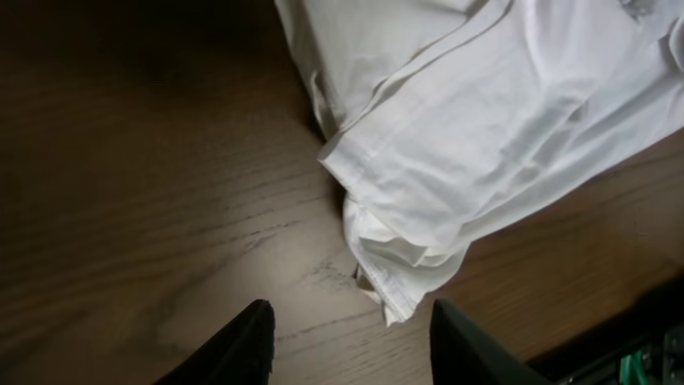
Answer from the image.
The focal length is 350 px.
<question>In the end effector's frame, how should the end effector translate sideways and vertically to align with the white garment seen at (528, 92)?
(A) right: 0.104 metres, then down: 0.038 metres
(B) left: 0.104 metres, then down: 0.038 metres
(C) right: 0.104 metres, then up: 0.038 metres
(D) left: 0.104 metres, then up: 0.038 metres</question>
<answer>C</answer>
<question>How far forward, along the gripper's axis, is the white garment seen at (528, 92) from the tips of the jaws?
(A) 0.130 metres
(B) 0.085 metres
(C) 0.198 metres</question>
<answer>A</answer>
